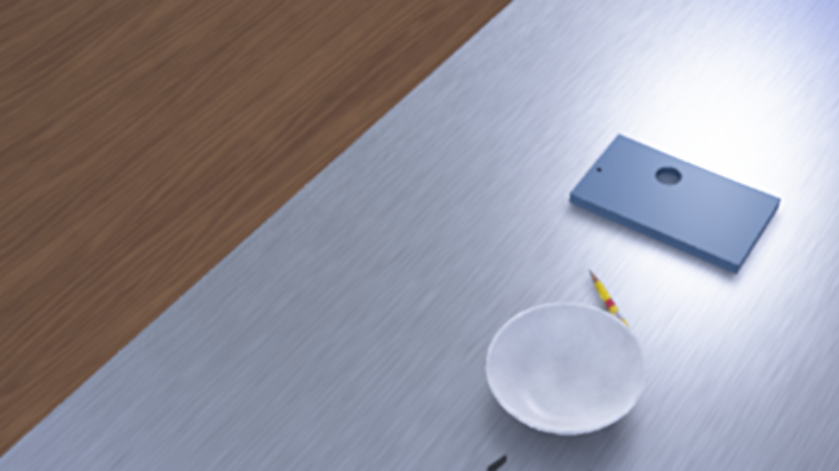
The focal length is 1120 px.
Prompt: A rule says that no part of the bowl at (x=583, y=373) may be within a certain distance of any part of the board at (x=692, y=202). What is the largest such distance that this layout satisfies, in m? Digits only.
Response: 0.147

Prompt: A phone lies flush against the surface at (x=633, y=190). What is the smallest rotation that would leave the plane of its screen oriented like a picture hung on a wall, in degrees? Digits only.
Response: 90

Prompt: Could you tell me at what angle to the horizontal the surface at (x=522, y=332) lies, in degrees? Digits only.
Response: 55

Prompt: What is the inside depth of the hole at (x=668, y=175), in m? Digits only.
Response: 0.011

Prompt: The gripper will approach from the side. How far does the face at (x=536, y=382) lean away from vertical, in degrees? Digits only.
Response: 89

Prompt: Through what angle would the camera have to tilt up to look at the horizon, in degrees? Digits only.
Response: 47

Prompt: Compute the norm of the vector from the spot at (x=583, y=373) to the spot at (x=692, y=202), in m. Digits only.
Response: 0.254

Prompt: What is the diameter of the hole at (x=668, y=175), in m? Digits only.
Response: 0.030

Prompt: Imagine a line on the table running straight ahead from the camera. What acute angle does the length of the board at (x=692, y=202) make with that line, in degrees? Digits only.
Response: 51

